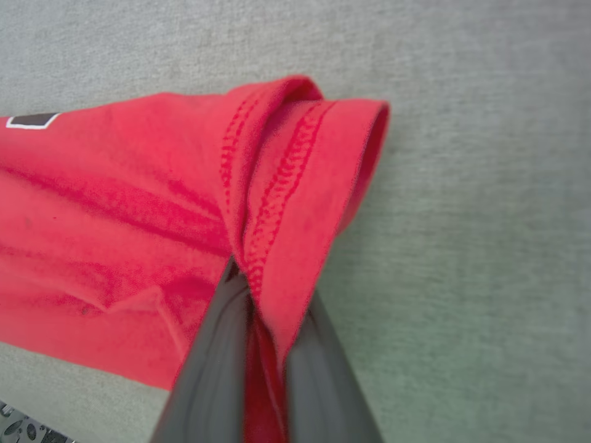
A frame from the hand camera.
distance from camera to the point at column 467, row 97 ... 10.0 cm
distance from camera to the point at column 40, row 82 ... 14.5 cm
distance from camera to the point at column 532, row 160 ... 9.6 cm
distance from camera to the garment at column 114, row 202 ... 13.2 cm
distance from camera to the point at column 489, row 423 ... 9.8 cm
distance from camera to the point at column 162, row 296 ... 11.9 cm
